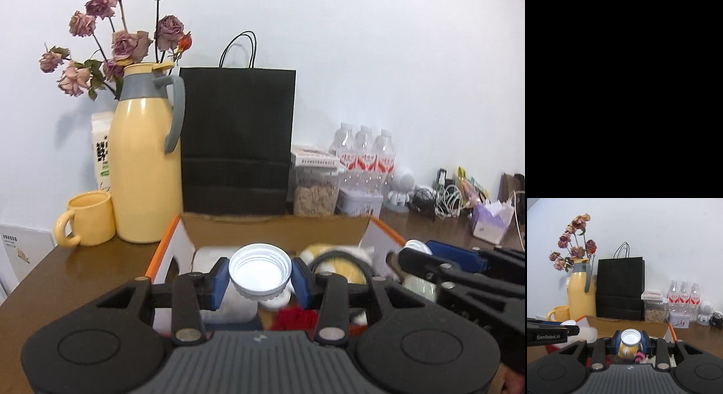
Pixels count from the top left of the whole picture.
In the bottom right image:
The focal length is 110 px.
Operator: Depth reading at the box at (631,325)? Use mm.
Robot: The box at (631,325) sits about 389 mm away.
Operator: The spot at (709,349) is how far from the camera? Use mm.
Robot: 273 mm, roughly.
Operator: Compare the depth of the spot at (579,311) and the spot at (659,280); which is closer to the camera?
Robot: Pretty sure it's the spot at (579,311).
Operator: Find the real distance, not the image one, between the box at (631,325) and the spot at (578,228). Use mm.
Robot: Best guess: 481 mm.
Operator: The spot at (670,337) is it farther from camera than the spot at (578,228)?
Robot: no
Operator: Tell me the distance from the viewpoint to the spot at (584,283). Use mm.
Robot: Roughly 476 mm.
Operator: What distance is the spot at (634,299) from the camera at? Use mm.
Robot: The depth is 548 mm.
